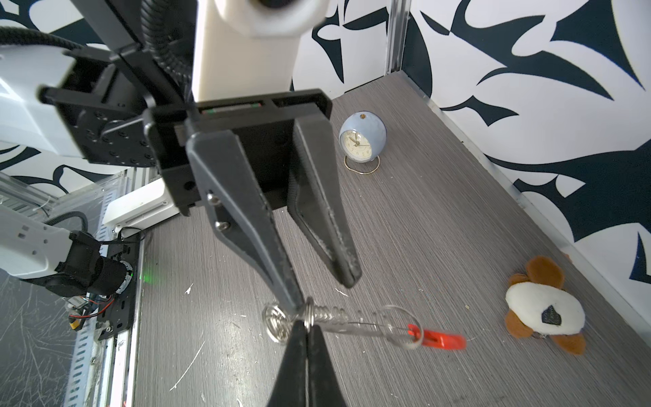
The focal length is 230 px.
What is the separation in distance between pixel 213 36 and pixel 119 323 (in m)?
0.543

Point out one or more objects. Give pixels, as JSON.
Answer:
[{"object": "keyring", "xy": [338, 319]}]

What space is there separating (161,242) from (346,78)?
614mm

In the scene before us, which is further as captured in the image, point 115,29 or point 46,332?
point 46,332

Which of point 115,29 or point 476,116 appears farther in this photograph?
point 476,116

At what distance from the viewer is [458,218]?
1.298 ft

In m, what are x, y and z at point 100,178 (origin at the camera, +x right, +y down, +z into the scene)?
(-0.589, -0.072, 0.638)

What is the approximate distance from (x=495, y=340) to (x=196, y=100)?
42.9cm

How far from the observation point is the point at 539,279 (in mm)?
309

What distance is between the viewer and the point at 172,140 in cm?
11.1

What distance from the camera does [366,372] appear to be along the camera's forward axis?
324mm

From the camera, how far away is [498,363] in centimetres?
30.0

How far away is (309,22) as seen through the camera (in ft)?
0.259

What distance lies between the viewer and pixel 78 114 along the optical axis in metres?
0.162

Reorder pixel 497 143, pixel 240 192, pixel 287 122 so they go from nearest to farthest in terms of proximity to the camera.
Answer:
pixel 240 192 < pixel 287 122 < pixel 497 143

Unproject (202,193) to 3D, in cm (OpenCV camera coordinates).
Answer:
(-5.4, -0.6, 11.3)

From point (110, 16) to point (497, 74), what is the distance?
0.514 metres

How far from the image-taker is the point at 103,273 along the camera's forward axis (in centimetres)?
42.2
